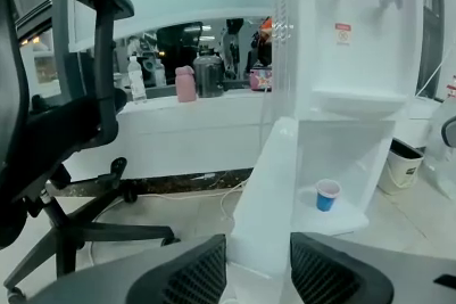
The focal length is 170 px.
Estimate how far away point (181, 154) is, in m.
0.641
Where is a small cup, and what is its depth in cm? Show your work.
Location: (328, 189)
Opposite edges: (328, 179), (328, 210)
Size in the image = 210 − 179 = 31 px
Actual size ≈ 9.5 cm
Distance from the camera = focal length × actual size ÷ size in the image = 170 × 9.5 ÷ 31 = 52.1 cm
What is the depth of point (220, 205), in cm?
64.4
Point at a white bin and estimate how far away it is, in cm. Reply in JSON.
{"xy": [398, 175], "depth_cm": 58.6}
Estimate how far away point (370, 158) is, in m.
0.432
